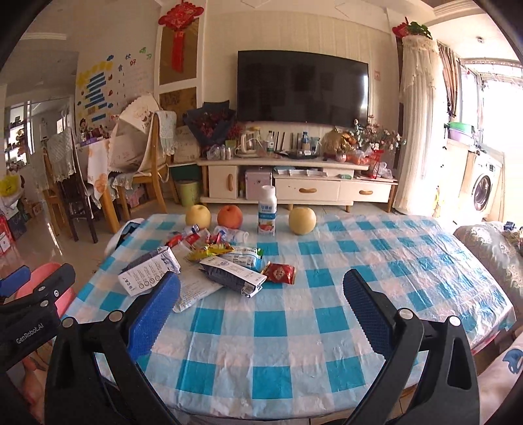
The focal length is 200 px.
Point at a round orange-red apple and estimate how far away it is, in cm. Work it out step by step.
Location: (229, 216)
Endpoints: (217, 214), (242, 218)
Size in pixels = sqrt((242 - 217)^2 + (218 - 214)^2) = 25 px
Actual size ≈ 7.5 cm
Depth = focal length * actual size / size in pixels = 200 * 7.5 / 25 = 60.0 cm
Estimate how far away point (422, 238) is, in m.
0.529
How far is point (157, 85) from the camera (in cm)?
151.4
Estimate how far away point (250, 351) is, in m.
0.265
